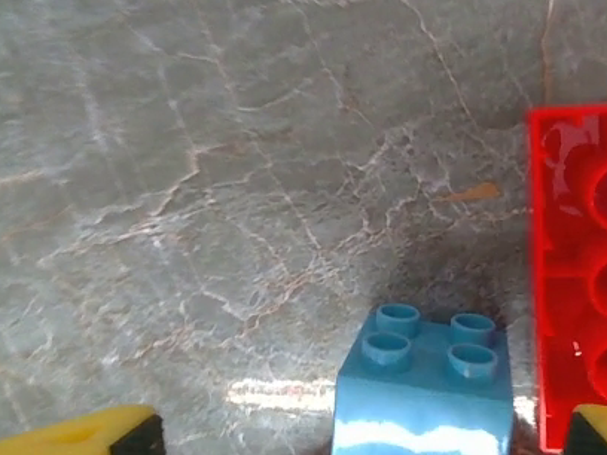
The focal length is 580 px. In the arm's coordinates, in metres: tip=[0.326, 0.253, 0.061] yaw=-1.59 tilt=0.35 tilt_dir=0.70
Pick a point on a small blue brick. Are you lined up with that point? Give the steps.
Small blue brick: pixel (423, 403)
Going straight down, the gripper lands at: (378, 396)
Offset right in the picture ≈ 0.008 m
Offset up in the picture ≈ -0.001 m
Picture right, in the arm's axes = (cos(yaw), sin(yaw)) = (cos(-1.59), sin(-1.59)) = (-0.019, -1.000)
Picture up, in the arm's axes = (-sin(yaw), cos(yaw)) = (1.000, -0.019)
Move = offset right · picture right + offset up · picture up = 0.008 · (-0.019, -1.000) + (-0.001) · (1.000, -0.019) = (-0.001, -0.008) m
Goal = tip + move = (0.326, 0.253) + (-0.001, -0.008) = (0.325, 0.245) m
Length of the move = √((-0.001)² + (-0.008)²) = 0.008 m
Lined up (within 0.02 m)? 0.008 < 0.02, so yes
